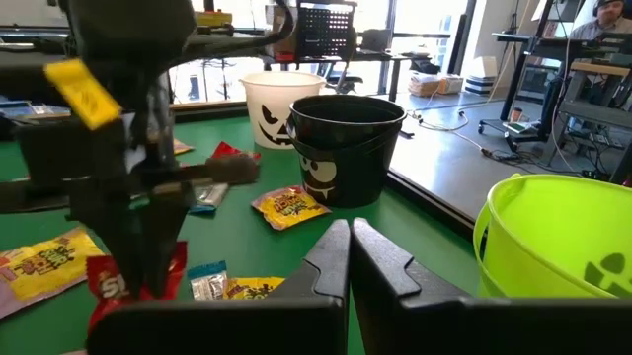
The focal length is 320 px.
Between pixel x=235, y=266 and pixel x=315, y=125, the one more in the foreground is pixel x=235, y=266.
Between pixel x=117, y=283 and pixel x=349, y=248, the one more in the foreground is pixel x=349, y=248.
Between pixel x=448, y=166 and pixel x=280, y=138, the one more in the foreground is pixel x=280, y=138.
In camera coordinates, pixel x=519, y=187 has a depth of 9.7 in.
Pixel x=448, y=166 and pixel x=519, y=187 sit about 104.4 in from each other.
